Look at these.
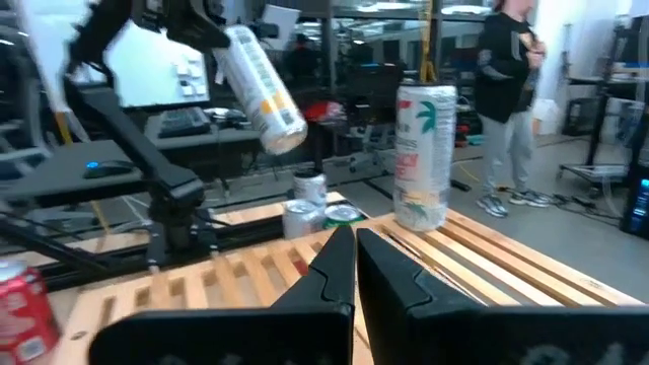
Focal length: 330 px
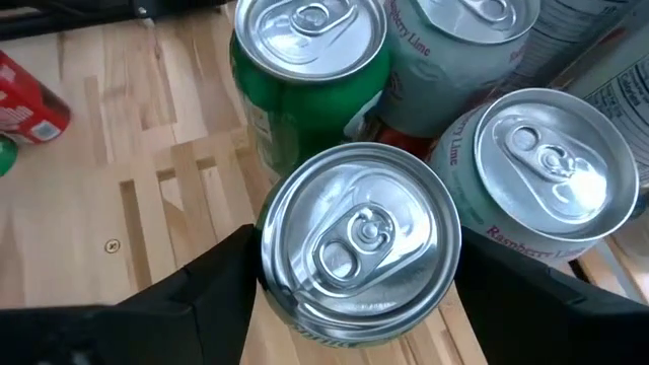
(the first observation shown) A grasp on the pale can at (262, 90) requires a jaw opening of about 5.8cm.
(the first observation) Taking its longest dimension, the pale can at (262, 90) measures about 17.2cm.
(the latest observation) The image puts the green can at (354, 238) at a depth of 8.6cm.
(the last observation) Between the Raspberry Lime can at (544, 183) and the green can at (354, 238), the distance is 6.5cm.
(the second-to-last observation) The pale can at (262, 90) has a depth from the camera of 39.3cm.
